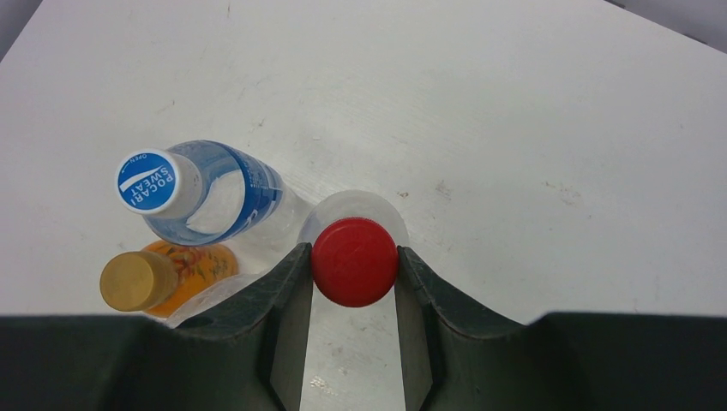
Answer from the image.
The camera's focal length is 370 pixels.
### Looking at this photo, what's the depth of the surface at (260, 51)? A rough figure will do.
388 mm

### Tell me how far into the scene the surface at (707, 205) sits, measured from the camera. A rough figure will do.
350 mm

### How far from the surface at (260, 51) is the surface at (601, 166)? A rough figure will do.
363 mm

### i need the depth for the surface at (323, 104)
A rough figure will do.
378 mm

